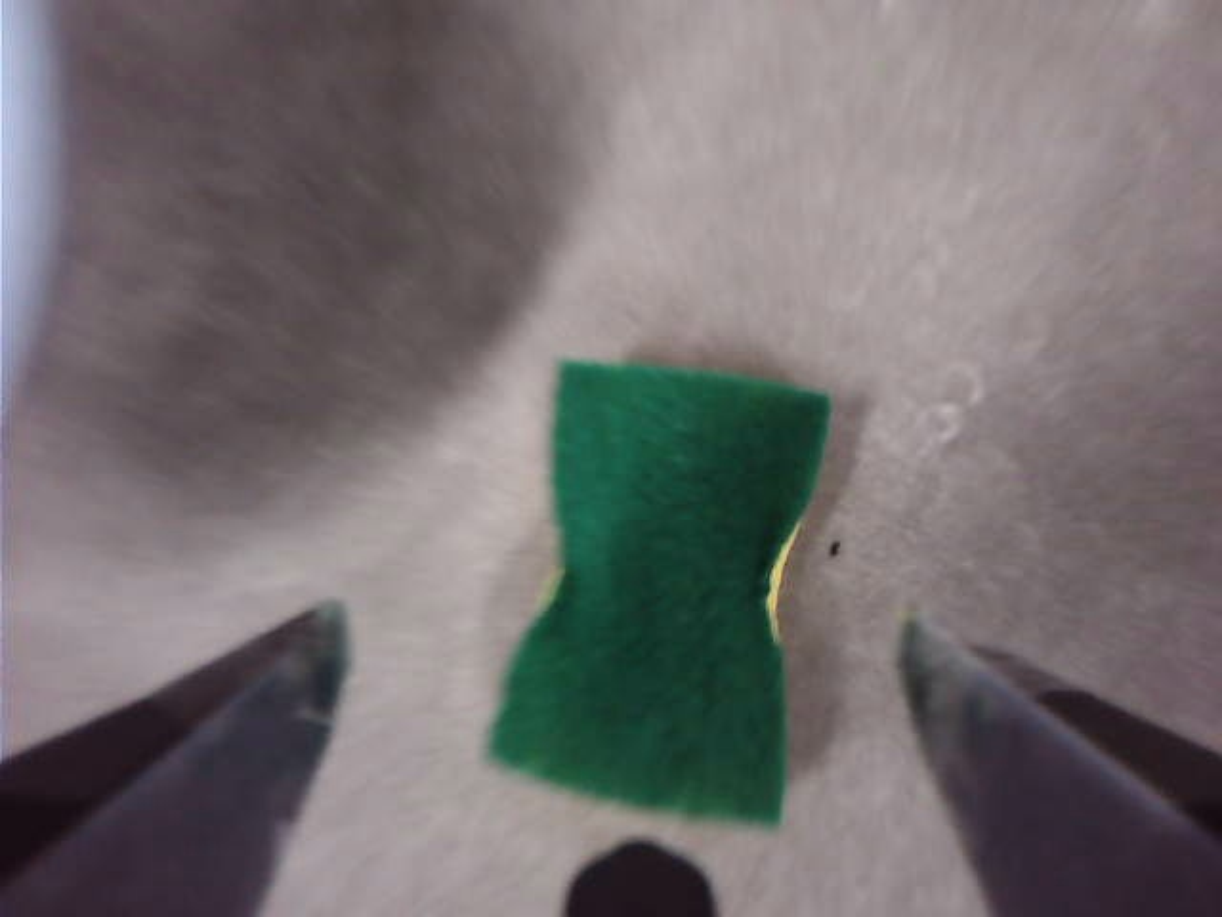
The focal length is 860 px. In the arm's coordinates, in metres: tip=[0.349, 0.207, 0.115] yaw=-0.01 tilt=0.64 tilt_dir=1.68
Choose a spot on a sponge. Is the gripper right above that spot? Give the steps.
Sponge: pixel (669, 595)
Spot straight below the gripper: (646, 645)
Error right in the picture: about 0.005 m
Error up in the picture: about 0.011 m
Picture right, in the arm's axes = (cos(yaw), sin(yaw)) = (cos(-0.01), sin(-0.01)) = (1.000, -0.010)
Picture up, in the arm's axes = (-sin(yaw), cos(yaw)) = (0.010, 1.000)
Move = error right * picture right + error up * picture up = 0.005 * (1.000, -0.010) + 0.011 * (0.010, 1.000) = (0.005, 0.011) m
Goal = tip + move = (0.349, 0.207) + (0.005, 0.011) = (0.354, 0.218) m
Distance to move = sqrt(0.005^2 + 0.011^2) = 0.012 m
Lined up (within 0.02 m)? 0.012 < 0.02, so yes
